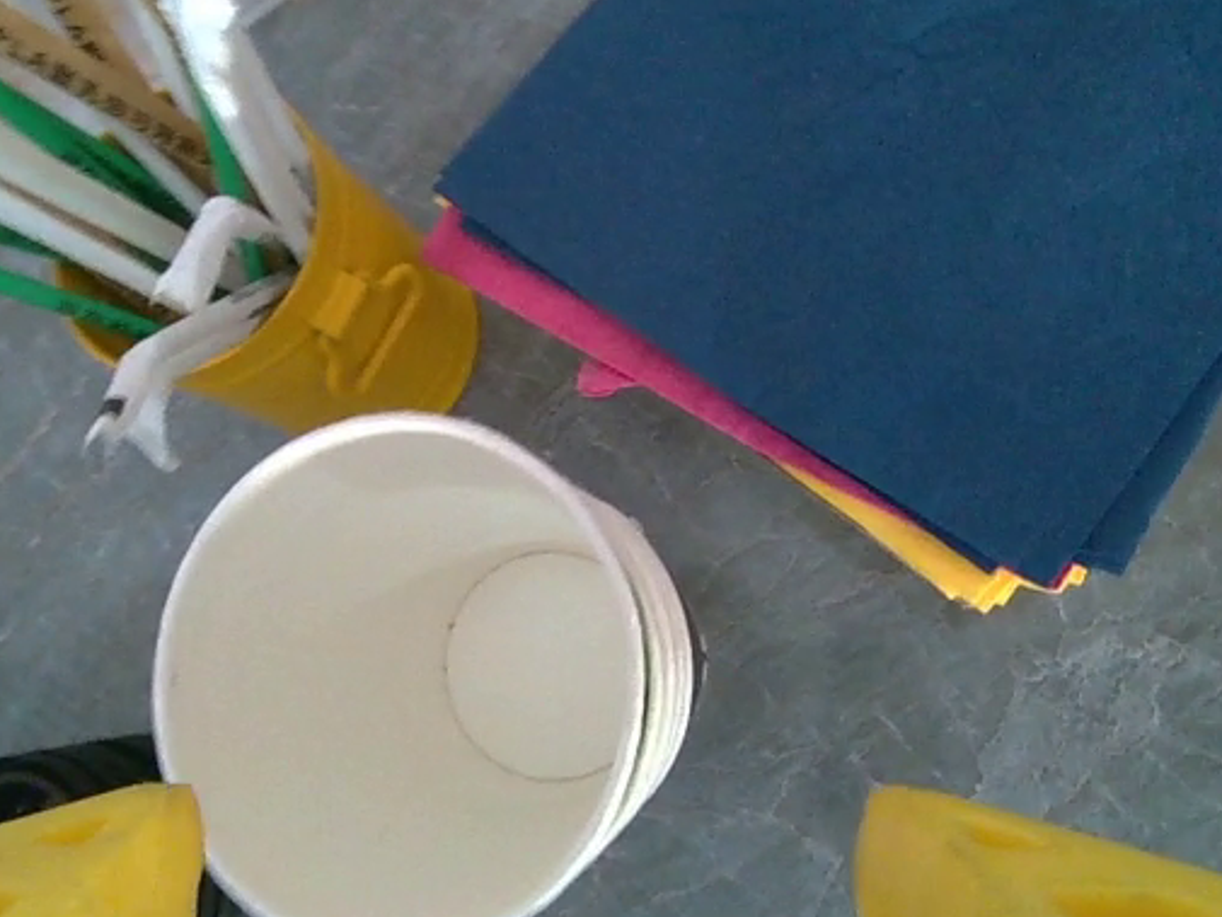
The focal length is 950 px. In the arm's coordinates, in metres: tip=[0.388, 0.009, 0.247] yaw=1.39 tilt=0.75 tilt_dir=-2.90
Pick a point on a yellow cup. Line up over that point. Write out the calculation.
Yellow cup: pixel (371, 332)
Spot straight below the gripper: (791, 729)
Offset right in the image: about -0.110 m
Offset up in the image: about 0.121 m
Image right, in the arm's axes = (cos(yaw), sin(yaw)) = (cos(1.39), sin(1.39)) = (0.180, 0.984)
Image up, in the arm's axes = (-sin(yaw), cos(yaw)) = (-0.984, 0.180)
Move = offset right * image right + offset up * image up = -0.110 * (0.180, 0.984) + 0.121 * (-0.984, 0.180) = (-0.139, -0.086) m
New position = tip + move = (0.388, 0.009) + (-0.139, -0.086) = (0.249, -0.077) m
Length of the move = sqrt((-0.139)^2 + (-0.086)^2) = 0.163 m
Lined up to begin with (within 0.02 m)? 0.163 >= 0.02, so no
